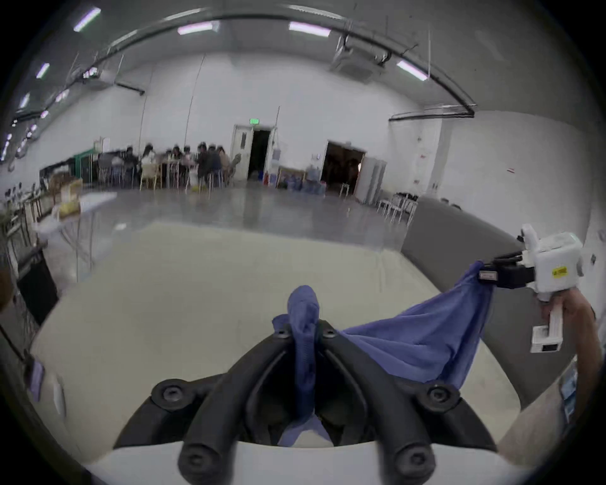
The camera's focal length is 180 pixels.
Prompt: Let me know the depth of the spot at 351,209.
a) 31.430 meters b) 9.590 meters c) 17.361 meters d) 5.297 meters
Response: d)

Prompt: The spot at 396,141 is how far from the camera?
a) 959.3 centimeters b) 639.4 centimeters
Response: b)

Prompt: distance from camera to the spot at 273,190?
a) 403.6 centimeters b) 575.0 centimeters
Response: b)

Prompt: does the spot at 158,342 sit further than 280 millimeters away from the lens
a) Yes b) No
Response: a)

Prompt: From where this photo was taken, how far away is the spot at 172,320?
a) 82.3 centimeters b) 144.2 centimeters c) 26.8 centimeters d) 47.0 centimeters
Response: d)

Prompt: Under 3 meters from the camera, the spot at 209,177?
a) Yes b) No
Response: b)

